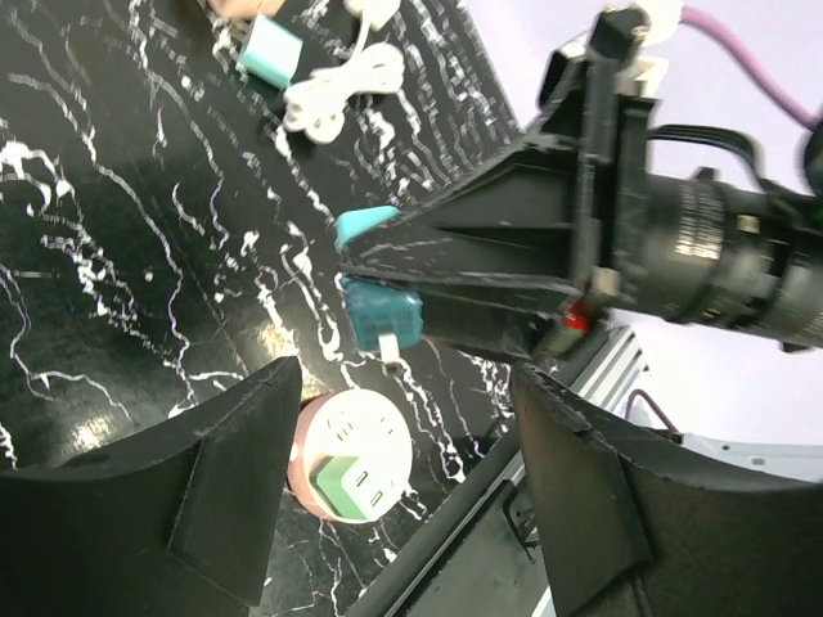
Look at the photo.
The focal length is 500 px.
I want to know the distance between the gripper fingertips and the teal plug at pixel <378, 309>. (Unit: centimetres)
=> 3.9 cm
